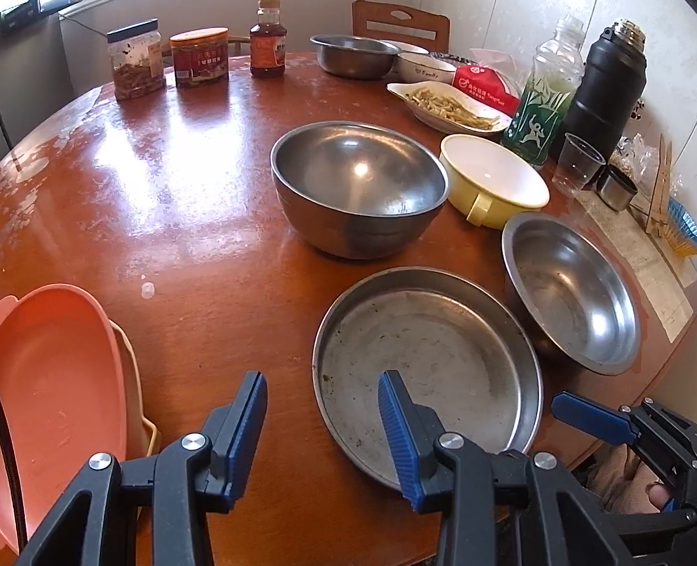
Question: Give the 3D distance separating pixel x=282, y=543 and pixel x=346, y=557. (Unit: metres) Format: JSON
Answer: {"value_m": 0.032}

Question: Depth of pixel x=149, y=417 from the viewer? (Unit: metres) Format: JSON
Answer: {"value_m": 0.141}

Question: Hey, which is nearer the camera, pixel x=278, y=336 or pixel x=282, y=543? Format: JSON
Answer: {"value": "pixel x=282, y=543"}

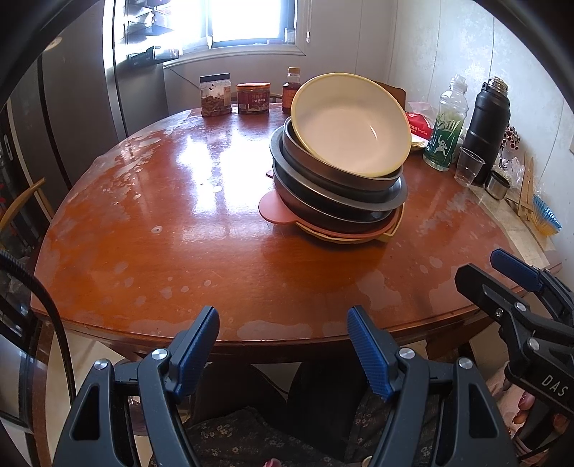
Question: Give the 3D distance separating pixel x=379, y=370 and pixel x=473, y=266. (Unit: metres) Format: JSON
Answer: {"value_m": 0.085}

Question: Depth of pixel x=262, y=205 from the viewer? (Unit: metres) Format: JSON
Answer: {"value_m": 0.200}

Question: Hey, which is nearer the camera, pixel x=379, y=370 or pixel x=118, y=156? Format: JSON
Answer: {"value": "pixel x=379, y=370"}

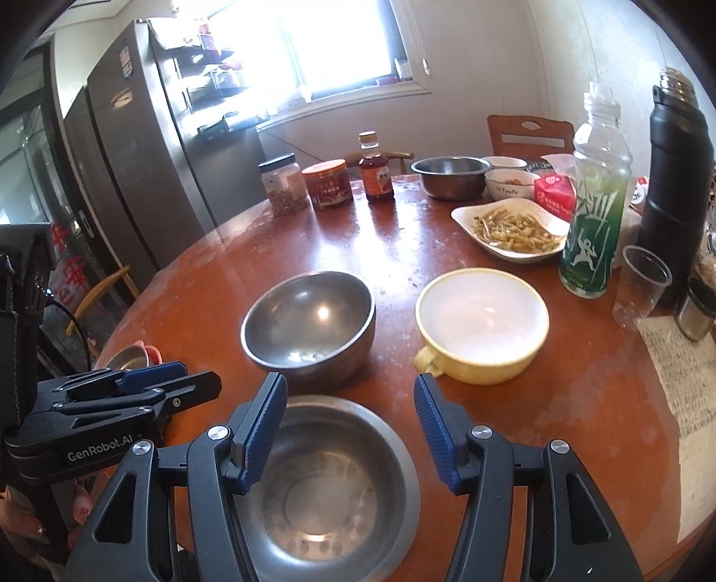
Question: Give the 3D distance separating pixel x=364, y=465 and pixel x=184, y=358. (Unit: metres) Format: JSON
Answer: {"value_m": 0.278}

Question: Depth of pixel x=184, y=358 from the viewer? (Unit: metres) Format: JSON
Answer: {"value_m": 0.314}

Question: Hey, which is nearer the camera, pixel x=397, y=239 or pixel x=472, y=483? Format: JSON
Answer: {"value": "pixel x=472, y=483"}

